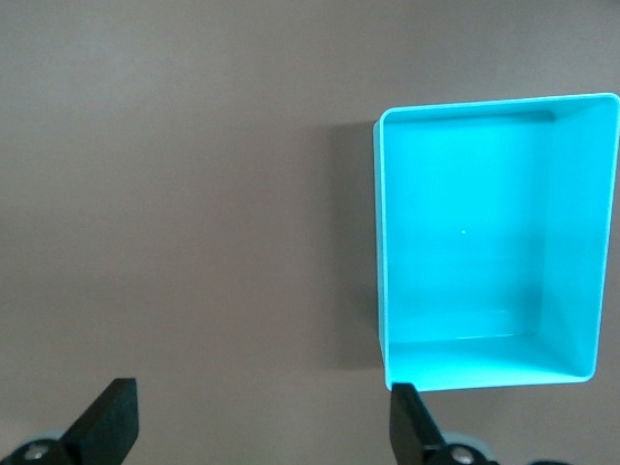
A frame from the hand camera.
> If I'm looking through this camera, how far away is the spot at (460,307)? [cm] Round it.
Estimated at 59cm.
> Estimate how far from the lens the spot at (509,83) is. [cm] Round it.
It's 53cm away.
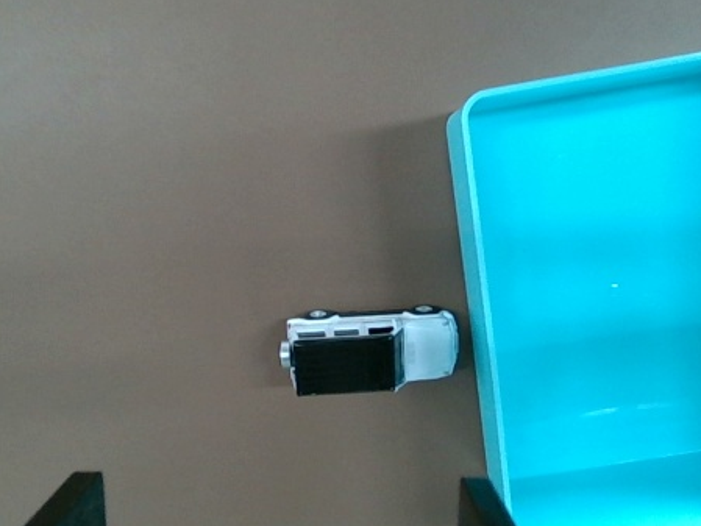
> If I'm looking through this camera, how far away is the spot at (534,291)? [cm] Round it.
Estimated at 47cm.
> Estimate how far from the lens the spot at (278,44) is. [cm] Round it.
It's 42cm away.
